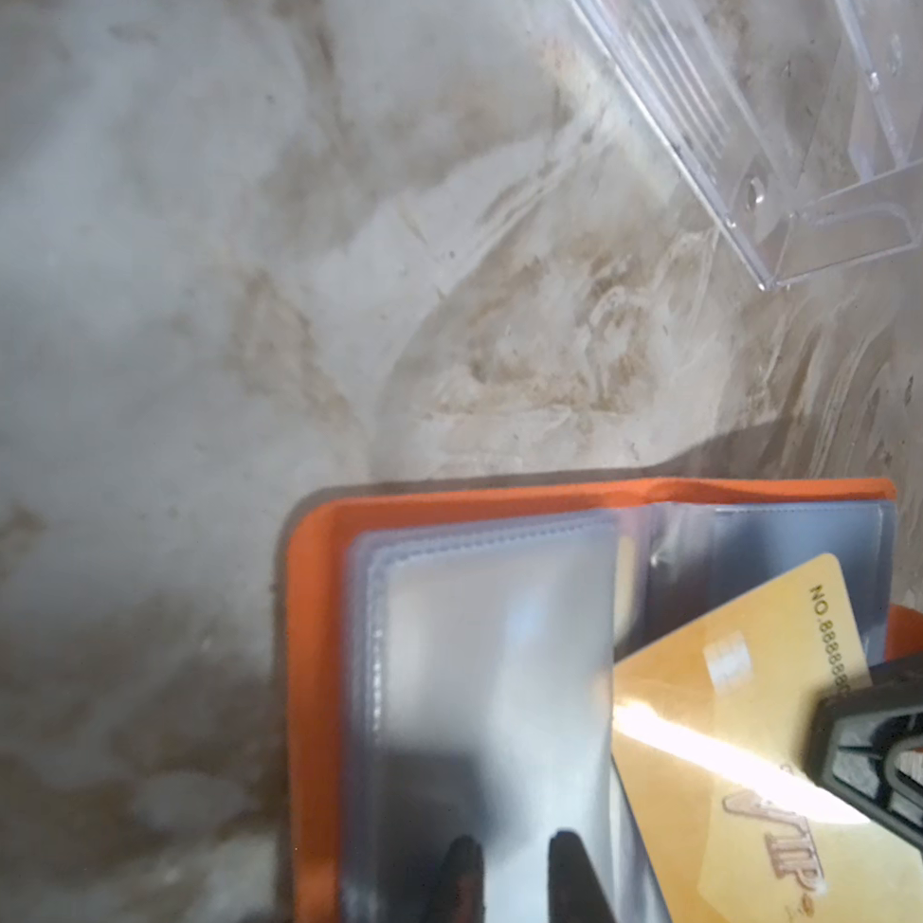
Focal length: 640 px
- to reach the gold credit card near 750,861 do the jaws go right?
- yes
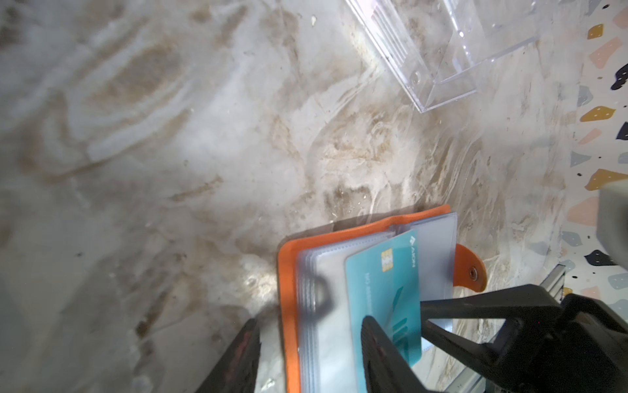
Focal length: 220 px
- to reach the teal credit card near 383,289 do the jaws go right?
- yes
